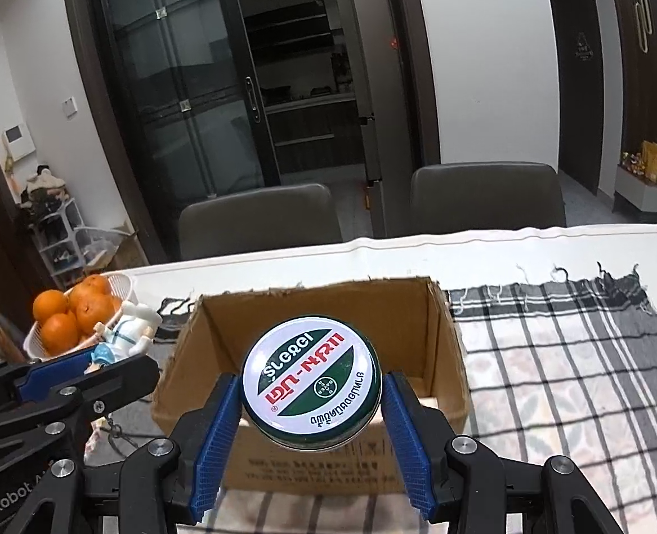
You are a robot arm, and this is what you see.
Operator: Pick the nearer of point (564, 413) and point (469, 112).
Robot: point (564, 413)
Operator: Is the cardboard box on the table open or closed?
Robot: Open
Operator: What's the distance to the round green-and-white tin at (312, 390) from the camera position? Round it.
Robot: 0.1 meters
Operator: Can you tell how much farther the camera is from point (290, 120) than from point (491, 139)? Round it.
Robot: 1.9 meters
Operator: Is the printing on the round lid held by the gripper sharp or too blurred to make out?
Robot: Sharp enough to make out
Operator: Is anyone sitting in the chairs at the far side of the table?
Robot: No, the chairs are empty.
